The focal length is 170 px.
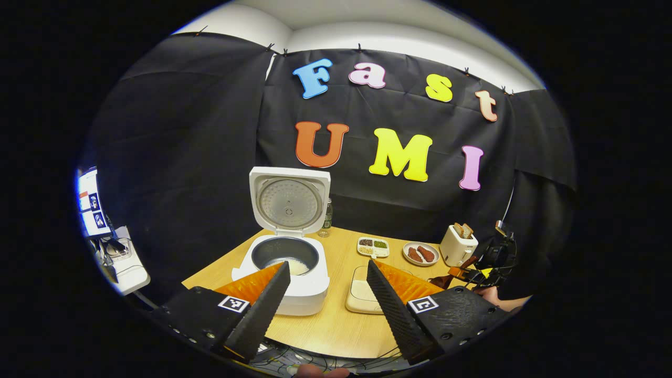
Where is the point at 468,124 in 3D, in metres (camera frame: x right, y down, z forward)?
(0.782, -0.446, 0.674)

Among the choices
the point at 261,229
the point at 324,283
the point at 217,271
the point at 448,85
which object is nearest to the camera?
the point at 324,283

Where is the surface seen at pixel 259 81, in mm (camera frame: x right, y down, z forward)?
(-486, -804, 781)

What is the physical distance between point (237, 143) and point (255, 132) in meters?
0.168

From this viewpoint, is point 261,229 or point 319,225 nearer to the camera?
point 319,225

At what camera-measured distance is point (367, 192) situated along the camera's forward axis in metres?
0.918

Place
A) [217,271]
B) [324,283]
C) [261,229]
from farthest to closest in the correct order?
[261,229], [217,271], [324,283]

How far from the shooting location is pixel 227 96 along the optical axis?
63.8 centimetres

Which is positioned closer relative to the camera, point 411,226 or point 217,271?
point 217,271

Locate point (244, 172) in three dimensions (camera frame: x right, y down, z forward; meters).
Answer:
(-0.542, -0.123, 0.897)

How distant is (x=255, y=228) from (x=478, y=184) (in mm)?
1454

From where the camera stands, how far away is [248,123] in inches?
32.77

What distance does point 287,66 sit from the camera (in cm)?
81.0

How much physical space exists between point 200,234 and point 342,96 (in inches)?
46.95

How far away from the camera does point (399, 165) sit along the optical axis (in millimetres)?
857

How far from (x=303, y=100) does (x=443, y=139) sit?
2.816 feet

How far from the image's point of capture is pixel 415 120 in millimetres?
774

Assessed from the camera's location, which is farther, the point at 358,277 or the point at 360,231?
the point at 360,231

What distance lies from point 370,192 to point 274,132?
706 millimetres

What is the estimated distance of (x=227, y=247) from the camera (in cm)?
83.4

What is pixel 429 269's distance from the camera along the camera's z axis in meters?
0.549

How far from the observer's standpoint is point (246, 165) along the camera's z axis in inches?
35.56

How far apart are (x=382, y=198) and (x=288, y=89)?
96.1cm
